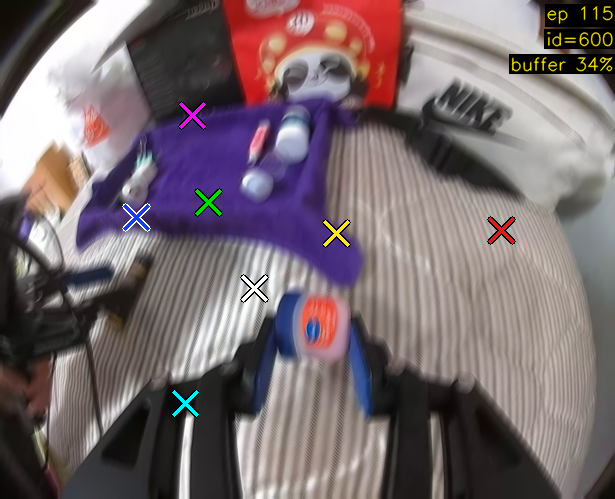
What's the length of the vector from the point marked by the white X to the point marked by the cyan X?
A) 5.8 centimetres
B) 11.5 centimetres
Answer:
B)
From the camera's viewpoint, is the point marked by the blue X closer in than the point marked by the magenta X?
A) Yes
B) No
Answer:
A)
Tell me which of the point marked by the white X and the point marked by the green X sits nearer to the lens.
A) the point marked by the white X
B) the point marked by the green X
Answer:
A)
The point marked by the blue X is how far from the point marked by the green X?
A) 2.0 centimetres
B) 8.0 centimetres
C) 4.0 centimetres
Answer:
B)
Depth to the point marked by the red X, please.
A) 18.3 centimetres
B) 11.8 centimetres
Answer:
A)
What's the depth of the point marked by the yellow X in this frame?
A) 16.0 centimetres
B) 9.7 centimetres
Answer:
A)
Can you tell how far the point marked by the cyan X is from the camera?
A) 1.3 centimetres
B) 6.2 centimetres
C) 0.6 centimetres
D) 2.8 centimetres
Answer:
B)
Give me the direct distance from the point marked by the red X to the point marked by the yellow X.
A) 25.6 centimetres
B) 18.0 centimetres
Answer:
B)
